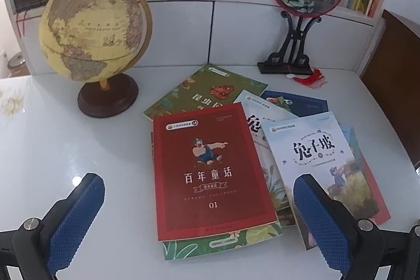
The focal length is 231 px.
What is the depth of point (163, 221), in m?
0.289
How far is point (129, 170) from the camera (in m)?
0.360
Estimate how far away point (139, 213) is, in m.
0.310
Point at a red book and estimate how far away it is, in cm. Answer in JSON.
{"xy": [208, 168], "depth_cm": 33.9}
